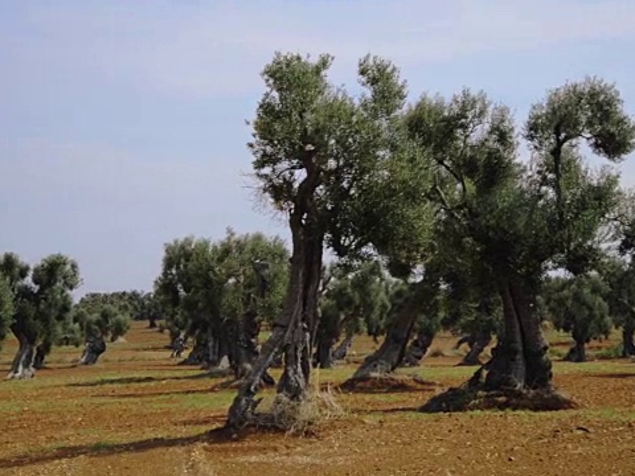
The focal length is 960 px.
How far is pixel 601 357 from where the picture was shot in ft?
262

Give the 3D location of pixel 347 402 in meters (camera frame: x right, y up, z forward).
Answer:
(1.04, -5.75, 33.65)

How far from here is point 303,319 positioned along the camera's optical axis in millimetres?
24582

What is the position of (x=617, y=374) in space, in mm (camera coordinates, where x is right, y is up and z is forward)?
(15502, -7083, 49749)

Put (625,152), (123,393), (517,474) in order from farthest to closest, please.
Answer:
(123,393), (625,152), (517,474)

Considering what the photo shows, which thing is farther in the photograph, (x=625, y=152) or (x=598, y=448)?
(x=625, y=152)

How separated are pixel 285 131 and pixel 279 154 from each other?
2.64 ft

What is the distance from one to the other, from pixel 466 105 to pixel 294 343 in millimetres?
10750

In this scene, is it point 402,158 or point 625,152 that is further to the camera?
point 625,152

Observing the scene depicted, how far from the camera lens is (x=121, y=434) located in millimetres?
25372

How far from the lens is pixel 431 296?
4308 cm

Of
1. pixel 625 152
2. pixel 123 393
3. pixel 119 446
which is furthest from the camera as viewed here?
pixel 123 393

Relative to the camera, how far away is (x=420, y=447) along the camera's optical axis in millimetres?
20373

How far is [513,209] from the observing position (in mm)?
28796

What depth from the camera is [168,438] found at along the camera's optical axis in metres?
23.7

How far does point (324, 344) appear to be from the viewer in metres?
71.1

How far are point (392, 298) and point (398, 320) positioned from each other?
3424cm

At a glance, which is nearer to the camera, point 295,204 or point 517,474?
point 517,474

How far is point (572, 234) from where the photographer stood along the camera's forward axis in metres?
28.1

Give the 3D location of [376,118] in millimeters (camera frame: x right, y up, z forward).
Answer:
(1516, 3083, 24816)

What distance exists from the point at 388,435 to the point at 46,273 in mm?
48456

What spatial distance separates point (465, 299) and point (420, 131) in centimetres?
1499

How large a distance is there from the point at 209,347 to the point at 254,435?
172 feet
